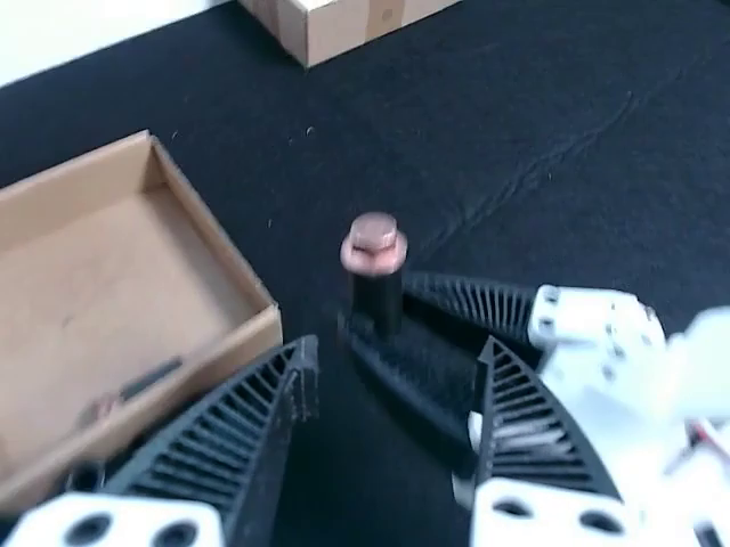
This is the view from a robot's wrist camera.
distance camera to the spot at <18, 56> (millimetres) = 386
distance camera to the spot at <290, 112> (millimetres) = 409
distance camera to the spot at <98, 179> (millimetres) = 344
